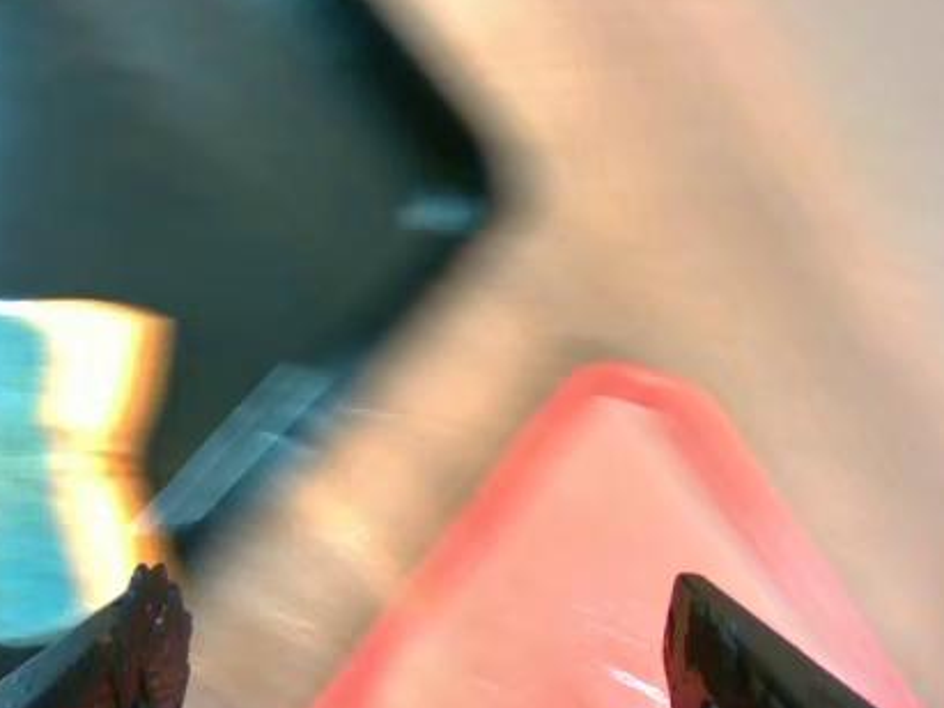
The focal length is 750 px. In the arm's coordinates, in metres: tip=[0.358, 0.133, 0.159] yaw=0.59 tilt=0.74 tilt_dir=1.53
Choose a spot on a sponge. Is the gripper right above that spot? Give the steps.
Sponge: at (58, 453)
Where the gripper would land: (172, 505)
Gap right in the picture ≈ -0.036 m
Gap up in the picture ≈ 0.017 m
Picture right, in the arm's axes = (cos(yaw), sin(yaw)) = (cos(0.59), sin(0.59)) = (0.831, 0.556)
Picture up, in the arm's axes = (-sin(yaw), cos(yaw)) = (-0.556, 0.831)
Move = gap right * picture right + gap up * picture up = -0.036 * (0.831, 0.556) + 0.017 * (-0.556, 0.831) = (-0.039, -0.006) m
New position = tip + move = (0.358, 0.133) + (-0.039, -0.006) = (0.319, 0.127) m
Length of the move = sqrt((-0.039)^2 + (-0.006)^2) = 0.039 m
Lined up (within 0.02 m)? 0.039 >= 0.02, so no
